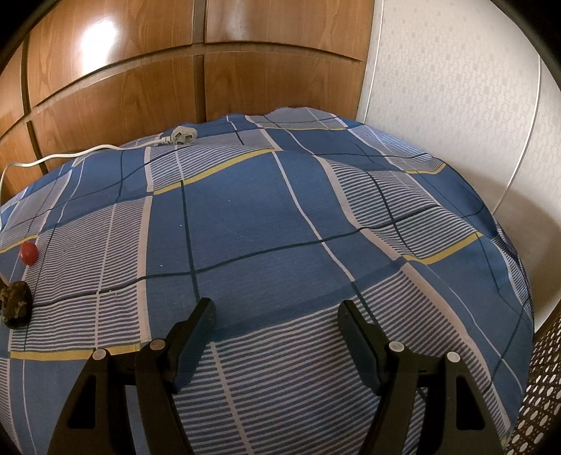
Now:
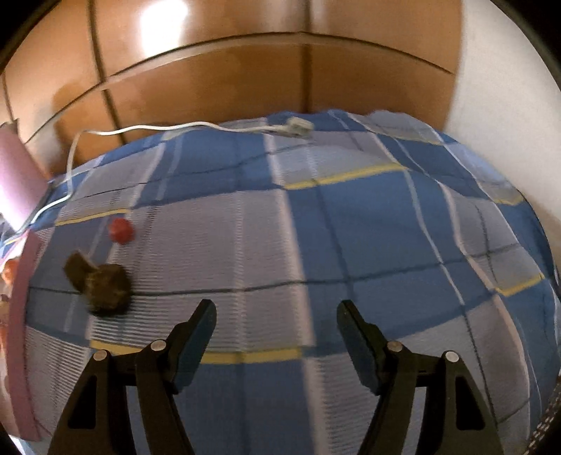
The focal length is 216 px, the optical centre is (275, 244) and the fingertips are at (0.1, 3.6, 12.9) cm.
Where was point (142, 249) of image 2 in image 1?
[43, 267]
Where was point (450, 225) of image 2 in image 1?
[332, 199]
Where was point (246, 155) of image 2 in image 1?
[129, 169]
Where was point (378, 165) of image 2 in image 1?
[248, 153]
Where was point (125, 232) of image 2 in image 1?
[32, 254]
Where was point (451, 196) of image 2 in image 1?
[333, 168]
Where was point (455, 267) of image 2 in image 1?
[341, 242]
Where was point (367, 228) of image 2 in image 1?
[226, 217]
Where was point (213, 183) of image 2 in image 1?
[100, 200]
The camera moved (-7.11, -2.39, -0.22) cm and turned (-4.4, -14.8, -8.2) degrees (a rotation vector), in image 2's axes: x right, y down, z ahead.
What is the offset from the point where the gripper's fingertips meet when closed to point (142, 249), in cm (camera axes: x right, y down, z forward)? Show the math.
Match in image 1: (43, 267)
Lens distortion: too large to triangulate
Estimated depth ~ 17.2 cm
Right of the camera ~ -12.2 cm
Down from the camera ~ 0.5 cm
Offset = (right, down, depth) - fingertips = (-12.2, 0.5, 17.2) - (0.1, 3.6, 12.9) = (-12.3, -3.1, 4.3) cm
Would the fingertips close on that exact spot? no
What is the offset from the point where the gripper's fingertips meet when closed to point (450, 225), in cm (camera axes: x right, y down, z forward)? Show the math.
Match in image 1: (332, 199)
Lens distortion: too large to triangulate
Estimated depth ~ 16.4 cm
Right of the camera ~ 17.5 cm
Down from the camera ~ -1.8 cm
Offset = (right, down, depth) - fingertips = (17.5, -1.8, 16.4) - (0.1, 3.6, 12.9) = (17.4, -5.4, 3.5) cm
Would the fingertips close on that exact spot? no
